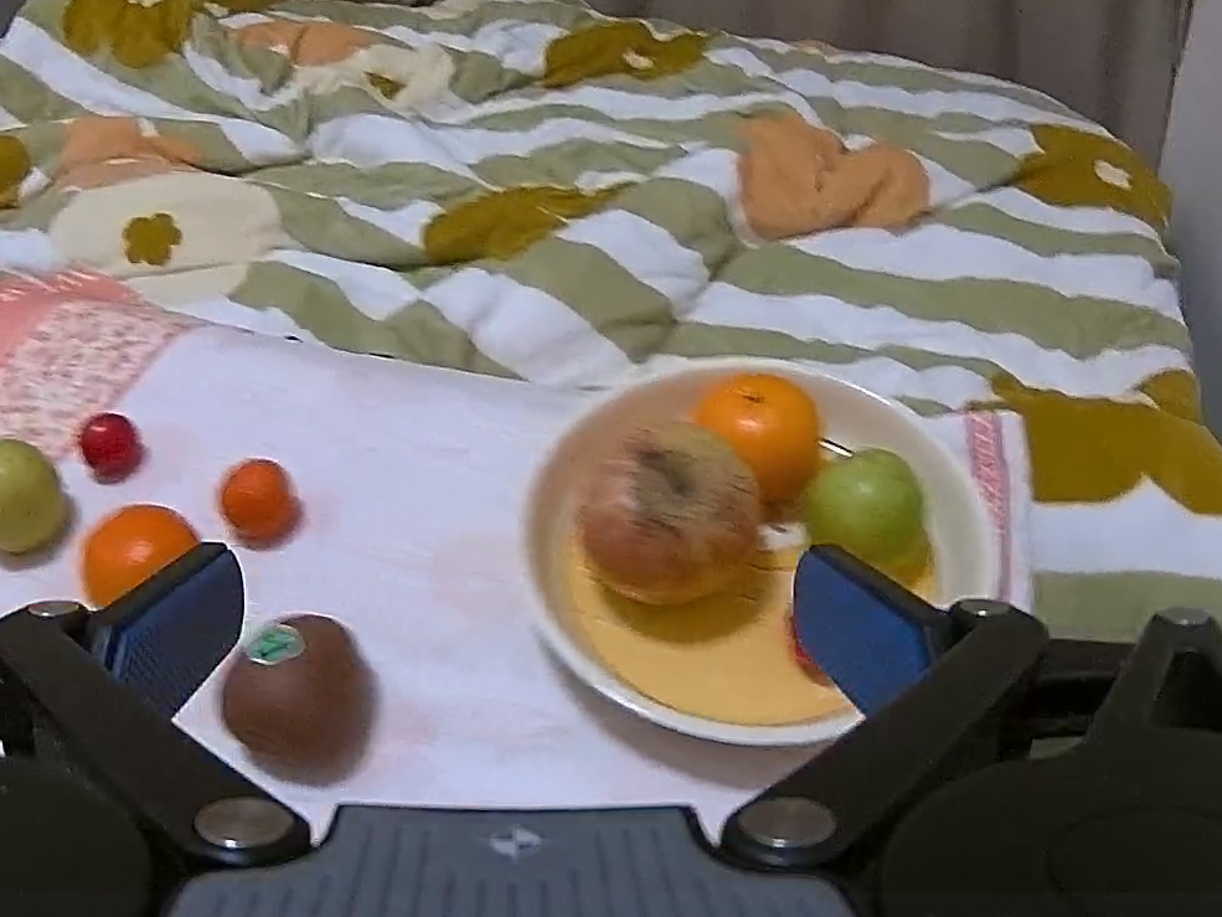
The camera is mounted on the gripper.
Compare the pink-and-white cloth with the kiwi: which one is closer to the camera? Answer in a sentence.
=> Looking at the pink-and-white cloth and the kiwi, the camera sits closer to the kiwi.
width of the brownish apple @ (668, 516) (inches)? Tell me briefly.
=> The breadth of the brownish apple @ (668, 516) is about 2.8 in.
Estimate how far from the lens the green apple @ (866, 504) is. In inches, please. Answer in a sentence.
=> From the lens, the green apple @ (866, 504) is about 13.6 in away.
